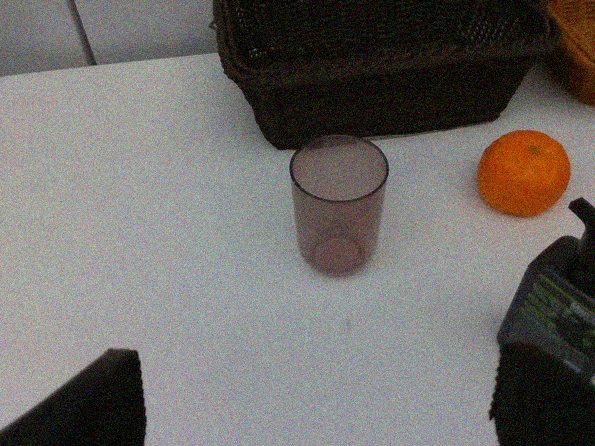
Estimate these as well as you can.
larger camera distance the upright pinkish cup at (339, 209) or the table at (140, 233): The table.
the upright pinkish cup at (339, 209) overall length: 4.4 inches.
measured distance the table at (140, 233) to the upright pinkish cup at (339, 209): 7.9 inches.
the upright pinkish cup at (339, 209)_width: 2.5 inches.
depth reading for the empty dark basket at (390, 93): 19.9 inches.
